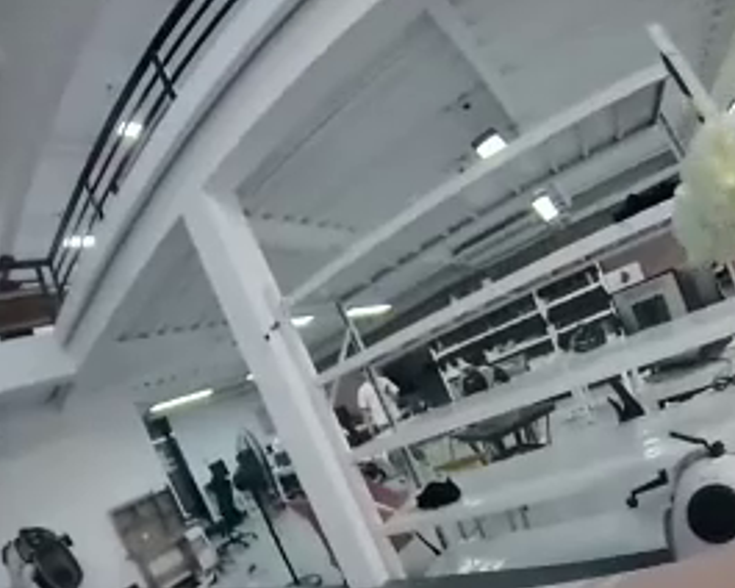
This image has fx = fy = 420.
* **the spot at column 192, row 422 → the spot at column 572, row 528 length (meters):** 5.26
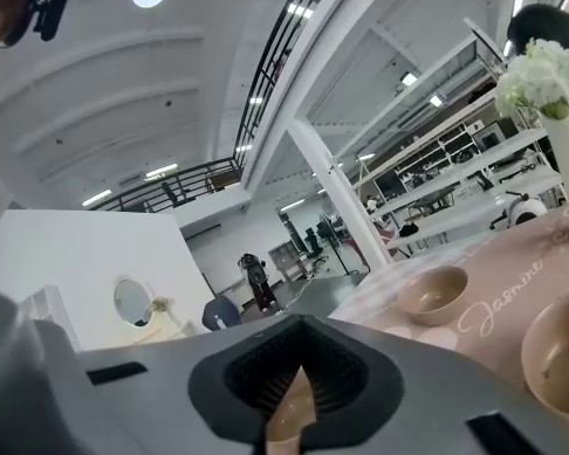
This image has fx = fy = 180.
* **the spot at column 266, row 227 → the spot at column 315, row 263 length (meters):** 2.07
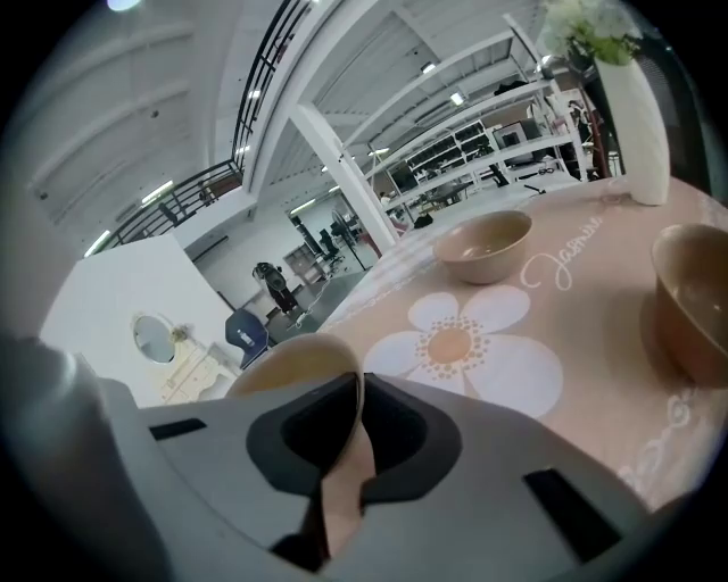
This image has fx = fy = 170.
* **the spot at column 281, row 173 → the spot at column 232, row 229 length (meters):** 1.97
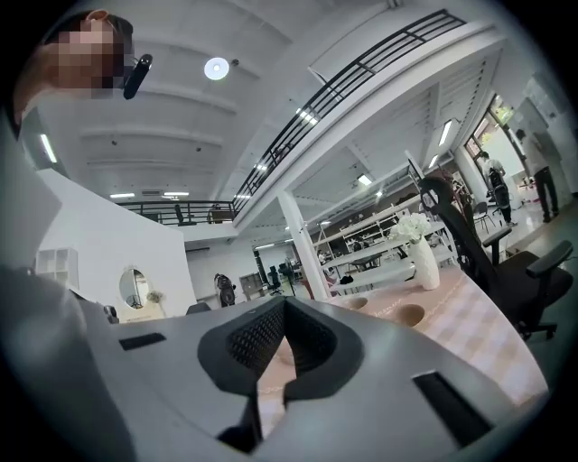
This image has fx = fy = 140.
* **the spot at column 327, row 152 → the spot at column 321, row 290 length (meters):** 2.29
